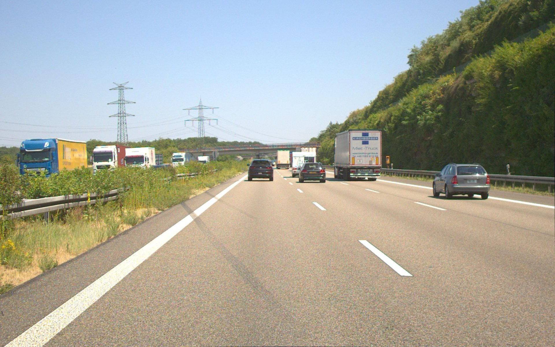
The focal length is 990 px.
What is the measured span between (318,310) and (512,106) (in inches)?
2370

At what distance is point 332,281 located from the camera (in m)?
12.6

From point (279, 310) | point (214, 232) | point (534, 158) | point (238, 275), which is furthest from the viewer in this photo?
point (534, 158)

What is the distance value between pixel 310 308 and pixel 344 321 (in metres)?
0.93

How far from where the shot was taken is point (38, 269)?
13894 millimetres

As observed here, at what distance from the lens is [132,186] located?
29.8m

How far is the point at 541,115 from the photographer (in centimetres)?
5891

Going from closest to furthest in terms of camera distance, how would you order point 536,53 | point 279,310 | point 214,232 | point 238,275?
point 279,310
point 238,275
point 214,232
point 536,53

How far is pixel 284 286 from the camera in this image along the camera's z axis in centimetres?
1209

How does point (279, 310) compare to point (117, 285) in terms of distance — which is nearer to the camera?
point (279, 310)

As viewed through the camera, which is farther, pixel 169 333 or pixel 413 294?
pixel 413 294

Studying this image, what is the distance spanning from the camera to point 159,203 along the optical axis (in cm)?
3116

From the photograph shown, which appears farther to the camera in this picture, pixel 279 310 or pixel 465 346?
pixel 279 310

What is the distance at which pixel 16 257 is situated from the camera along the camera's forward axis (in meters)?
14.0

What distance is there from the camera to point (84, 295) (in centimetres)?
1107

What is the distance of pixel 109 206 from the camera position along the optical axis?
78.2ft

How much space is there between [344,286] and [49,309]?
3.70 m

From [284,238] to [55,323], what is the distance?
10.6 m

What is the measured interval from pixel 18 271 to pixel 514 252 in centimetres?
817

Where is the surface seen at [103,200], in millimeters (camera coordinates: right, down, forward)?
(-4500, 791, 25936)

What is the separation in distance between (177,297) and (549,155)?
49.3 metres

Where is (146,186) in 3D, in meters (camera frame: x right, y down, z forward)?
(-4.32, 0.56, 33.09)

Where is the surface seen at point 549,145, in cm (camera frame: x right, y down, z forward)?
(1597, -143, 5781)
